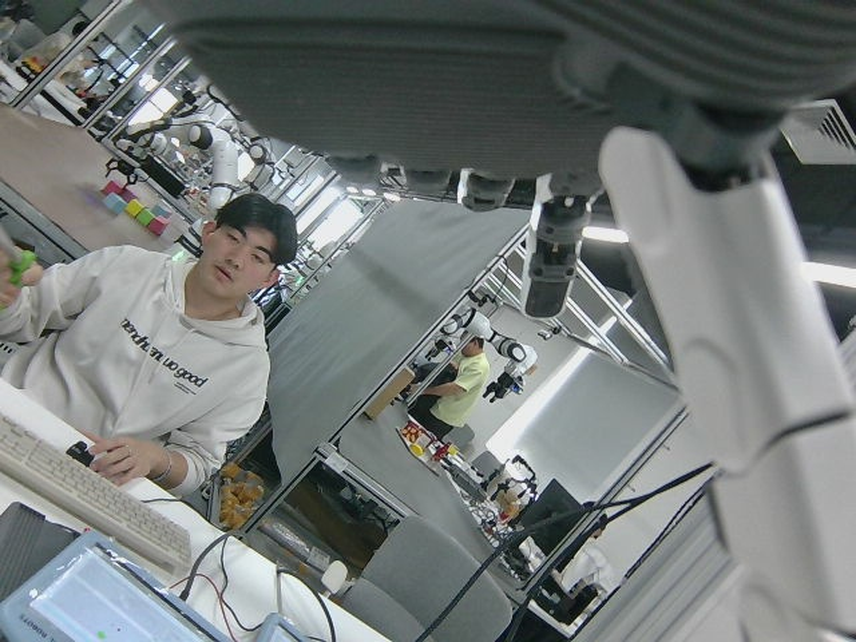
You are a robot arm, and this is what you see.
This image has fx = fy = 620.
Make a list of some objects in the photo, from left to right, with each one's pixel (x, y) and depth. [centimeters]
white keyboard: [52, 474]; 91.4 cm
blue tablet device: [91, 591]; 67.7 cm

